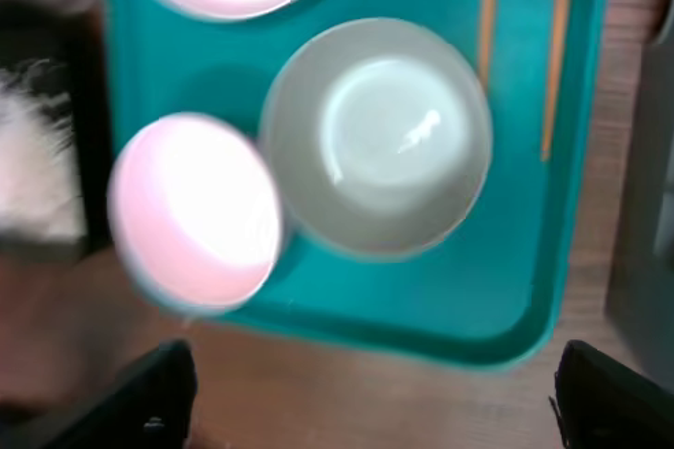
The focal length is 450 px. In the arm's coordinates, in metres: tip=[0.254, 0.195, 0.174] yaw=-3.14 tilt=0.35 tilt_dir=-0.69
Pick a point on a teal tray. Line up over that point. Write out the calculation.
Teal tray: at (489, 297)
Spot straight below the gripper: (449, 217)
Error right in the image ≈ 0.021 m
Error up in the image ≈ -0.059 m
Image right, in the arm's axes = (cos(yaw), sin(yaw)) = (cos(-3.14), sin(-3.14)) = (-1.000, -0.002)
Image up, in the arm's axes = (-sin(yaw), cos(yaw)) = (0.002, -1.000)
Move = error right × image right + error up × image up = 0.021 × (-1.000, -0.002) + (-0.059) × (0.002, -1.000) = (-0.021, 0.059) m
Goal = tip + move = (0.254, 0.195) + (-0.021, 0.059) = (0.233, 0.254) m
Distance to move = √((-0.021)² + 0.059²) = 0.063 m
Lined up already (within 0.02 m)? 0.063 ≥ 0.02, so no
